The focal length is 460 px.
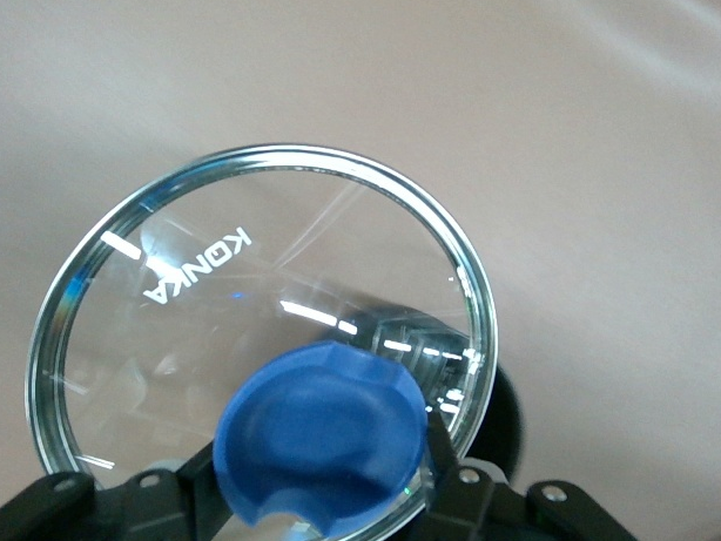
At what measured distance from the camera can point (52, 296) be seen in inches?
6.86

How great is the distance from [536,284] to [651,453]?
0.19 m

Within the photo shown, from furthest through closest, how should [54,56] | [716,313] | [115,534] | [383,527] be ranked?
[716,313], [54,56], [383,527], [115,534]

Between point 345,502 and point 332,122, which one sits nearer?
point 345,502

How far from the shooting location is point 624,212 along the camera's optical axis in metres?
0.38

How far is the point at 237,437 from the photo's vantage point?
0.12 metres

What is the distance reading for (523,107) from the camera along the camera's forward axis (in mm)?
363

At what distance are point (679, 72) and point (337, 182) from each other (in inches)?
11.61

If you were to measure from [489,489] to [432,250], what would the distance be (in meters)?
0.25

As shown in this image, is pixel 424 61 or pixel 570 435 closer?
pixel 424 61

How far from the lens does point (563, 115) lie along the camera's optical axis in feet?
1.20

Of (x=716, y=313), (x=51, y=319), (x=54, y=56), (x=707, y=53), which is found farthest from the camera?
(x=716, y=313)

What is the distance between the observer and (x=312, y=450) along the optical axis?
12.8 centimetres

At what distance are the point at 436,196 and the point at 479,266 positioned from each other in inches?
6.92

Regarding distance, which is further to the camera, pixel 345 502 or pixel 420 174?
pixel 420 174

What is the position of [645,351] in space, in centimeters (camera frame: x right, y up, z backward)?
(25.0, -7.1, -39.1)

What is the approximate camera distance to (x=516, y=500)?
0.363ft

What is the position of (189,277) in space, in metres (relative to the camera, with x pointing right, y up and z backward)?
(-0.116, -0.005, -0.310)

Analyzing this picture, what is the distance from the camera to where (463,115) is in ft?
1.18

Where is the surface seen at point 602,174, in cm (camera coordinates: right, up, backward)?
(20.1, 8.0, -37.2)

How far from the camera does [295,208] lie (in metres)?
0.34

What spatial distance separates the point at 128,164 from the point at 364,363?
301 millimetres

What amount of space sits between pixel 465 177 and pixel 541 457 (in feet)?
0.83
